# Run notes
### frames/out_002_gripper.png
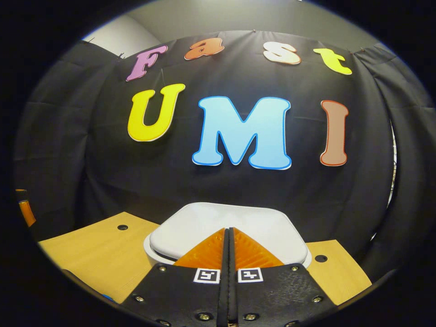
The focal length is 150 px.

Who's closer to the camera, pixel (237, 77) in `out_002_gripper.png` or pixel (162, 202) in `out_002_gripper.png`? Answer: Pixel (237, 77) in `out_002_gripper.png`
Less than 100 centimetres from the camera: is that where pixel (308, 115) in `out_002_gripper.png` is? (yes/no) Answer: Yes
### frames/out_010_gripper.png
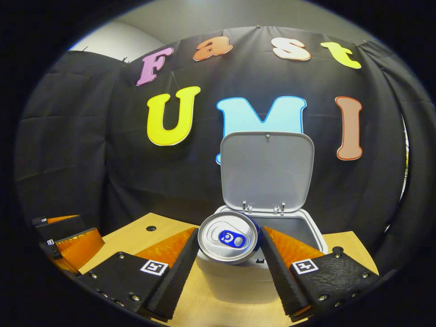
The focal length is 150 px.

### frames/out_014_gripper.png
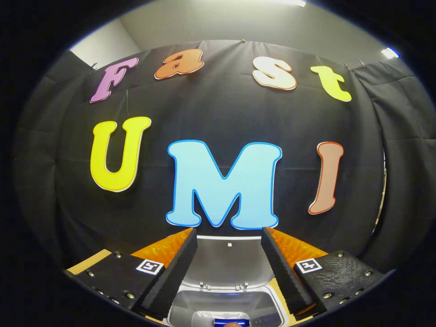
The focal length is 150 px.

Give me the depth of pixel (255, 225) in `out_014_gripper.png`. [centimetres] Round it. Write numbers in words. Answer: Thirty-eight centimetres
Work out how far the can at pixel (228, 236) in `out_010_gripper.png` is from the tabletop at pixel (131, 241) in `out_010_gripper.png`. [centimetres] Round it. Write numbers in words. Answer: Sixty-one centimetres
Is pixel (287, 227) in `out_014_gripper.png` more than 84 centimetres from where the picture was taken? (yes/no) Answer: No
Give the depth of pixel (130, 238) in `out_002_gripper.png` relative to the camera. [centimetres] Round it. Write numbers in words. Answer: Forty-six centimetres
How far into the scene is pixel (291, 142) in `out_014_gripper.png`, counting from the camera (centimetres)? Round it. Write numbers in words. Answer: Forty centimetres
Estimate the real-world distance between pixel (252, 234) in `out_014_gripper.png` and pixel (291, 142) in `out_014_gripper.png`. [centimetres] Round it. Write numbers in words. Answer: Thirty-four centimetres
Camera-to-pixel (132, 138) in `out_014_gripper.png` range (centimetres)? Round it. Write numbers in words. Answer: Forty-two centimetres
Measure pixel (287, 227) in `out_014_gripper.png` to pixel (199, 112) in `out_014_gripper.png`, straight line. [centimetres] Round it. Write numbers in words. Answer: Fifty-one centimetres
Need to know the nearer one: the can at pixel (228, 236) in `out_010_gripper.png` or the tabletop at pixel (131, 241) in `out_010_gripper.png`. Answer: The can
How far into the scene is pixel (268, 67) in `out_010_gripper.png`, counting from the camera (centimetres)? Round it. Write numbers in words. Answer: Forty-four centimetres
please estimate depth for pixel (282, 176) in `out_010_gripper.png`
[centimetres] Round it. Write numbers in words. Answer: Twenty-eight centimetres
